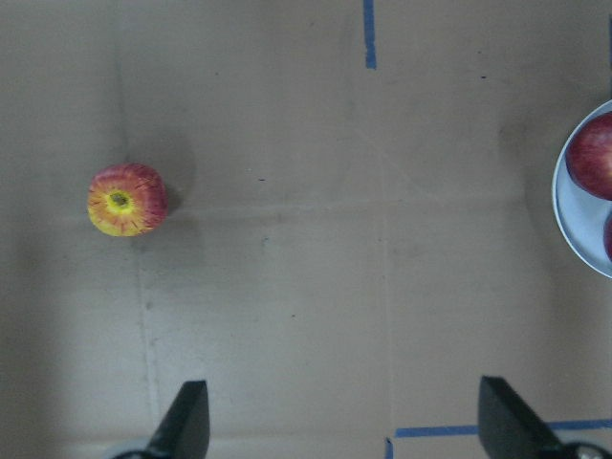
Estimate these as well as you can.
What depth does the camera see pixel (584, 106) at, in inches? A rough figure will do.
17 in
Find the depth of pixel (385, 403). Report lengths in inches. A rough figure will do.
18 in
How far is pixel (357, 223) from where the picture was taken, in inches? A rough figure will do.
18 in
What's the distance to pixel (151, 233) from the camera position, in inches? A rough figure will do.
18 in
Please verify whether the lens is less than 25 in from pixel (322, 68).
Yes
